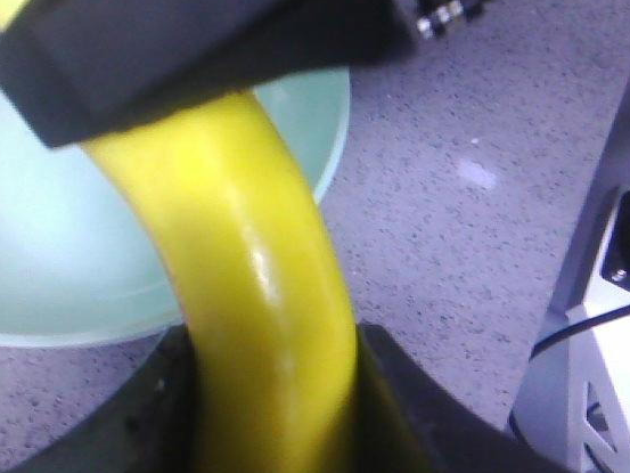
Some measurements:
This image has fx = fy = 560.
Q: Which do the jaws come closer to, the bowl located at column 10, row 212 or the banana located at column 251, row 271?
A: banana
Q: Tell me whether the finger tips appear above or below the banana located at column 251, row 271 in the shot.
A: below
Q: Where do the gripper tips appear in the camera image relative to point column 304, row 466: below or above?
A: above
